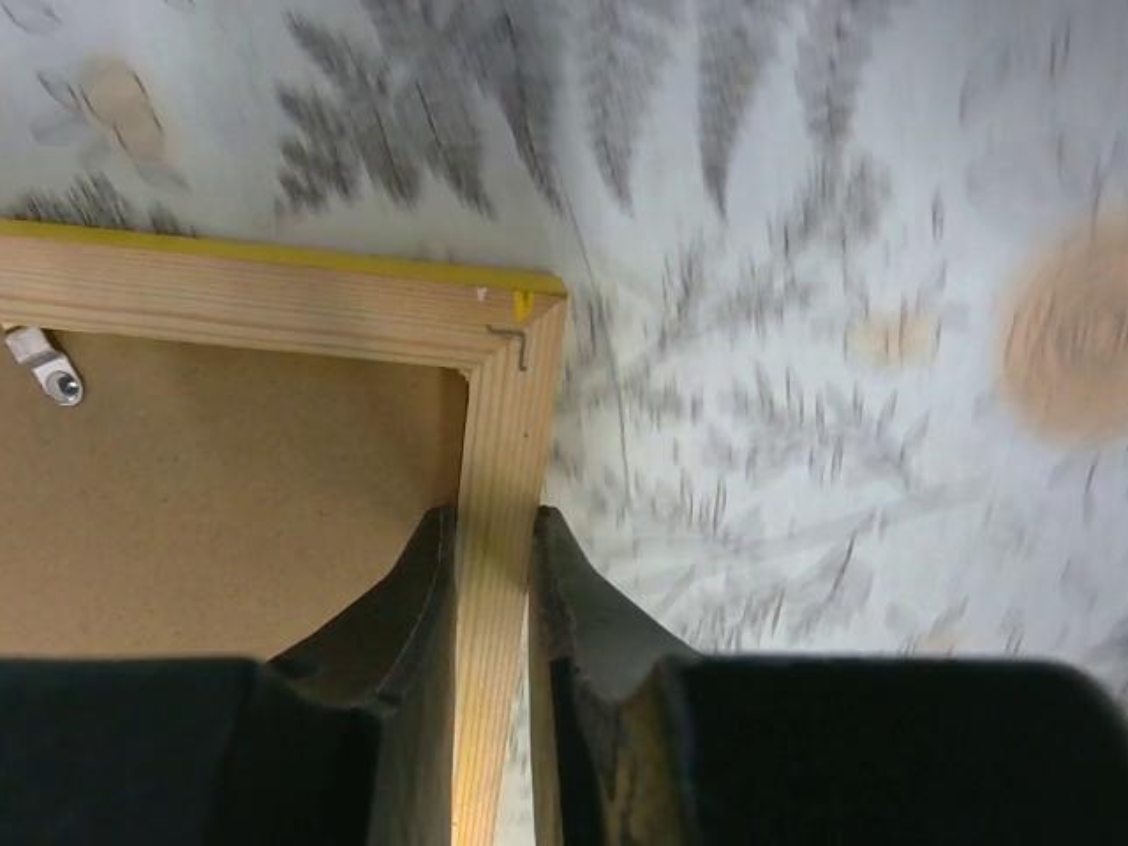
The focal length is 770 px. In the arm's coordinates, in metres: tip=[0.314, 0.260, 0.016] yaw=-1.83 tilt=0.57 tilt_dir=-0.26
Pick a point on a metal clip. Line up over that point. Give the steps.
Metal clip: at (27, 342)
Where the gripper would land: (495, 525)
Error right in the picture ≈ -0.086 m
Error up in the picture ≈ 0.037 m
Picture right, in the arm's axes = (cos(yaw), sin(yaw)) = (cos(-1.83), sin(-1.83)) = (-0.256, -0.967)
Picture up, in the arm's axes = (-sin(yaw), cos(yaw)) = (0.967, -0.256)
Move = error right × picture right + error up × picture up = -0.086 × (-0.256, -0.967) + 0.037 × (0.967, -0.256) = (0.058, 0.074) m
Target = tip + move = (0.314, 0.260) + (0.058, 0.074) = (0.372, 0.334) m
Length of the move = √(0.058² + 0.074²) = 0.094 m
Lined up before the move (within 0.02 m)? 0.094 ≥ 0.02, so no
